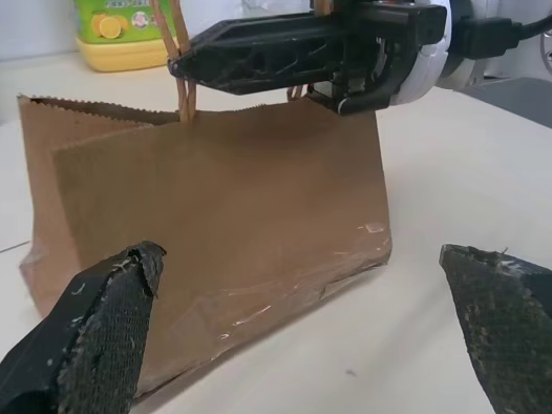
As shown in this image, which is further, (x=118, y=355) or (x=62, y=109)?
(x=62, y=109)

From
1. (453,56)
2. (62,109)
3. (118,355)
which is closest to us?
(118,355)

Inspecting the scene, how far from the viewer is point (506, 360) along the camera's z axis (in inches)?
2.99

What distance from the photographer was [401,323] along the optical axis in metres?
0.282

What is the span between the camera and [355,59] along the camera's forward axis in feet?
0.630

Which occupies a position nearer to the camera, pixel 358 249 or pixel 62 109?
pixel 62 109

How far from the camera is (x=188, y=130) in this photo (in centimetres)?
18.2

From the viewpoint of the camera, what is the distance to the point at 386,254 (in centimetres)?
29.2

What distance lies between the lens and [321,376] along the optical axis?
0.801 feet

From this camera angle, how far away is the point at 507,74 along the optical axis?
234 mm

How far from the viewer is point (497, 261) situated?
8.1 cm

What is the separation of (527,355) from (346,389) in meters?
0.188

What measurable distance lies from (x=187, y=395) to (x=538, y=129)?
588 mm

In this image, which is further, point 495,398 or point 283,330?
point 283,330

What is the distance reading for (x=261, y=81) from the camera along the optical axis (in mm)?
174

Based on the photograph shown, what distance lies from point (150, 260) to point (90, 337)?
0.031m

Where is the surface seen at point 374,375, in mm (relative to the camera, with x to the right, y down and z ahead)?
(60, 103, 249)

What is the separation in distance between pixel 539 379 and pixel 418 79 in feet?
0.520

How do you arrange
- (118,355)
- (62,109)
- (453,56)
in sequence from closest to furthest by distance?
1. (118,355)
2. (62,109)
3. (453,56)

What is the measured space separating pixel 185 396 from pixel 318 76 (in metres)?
0.183

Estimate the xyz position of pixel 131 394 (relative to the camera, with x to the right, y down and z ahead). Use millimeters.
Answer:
(-29, 37, 80)

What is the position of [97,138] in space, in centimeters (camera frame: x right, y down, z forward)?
(-7.0, -2.7, 16.0)
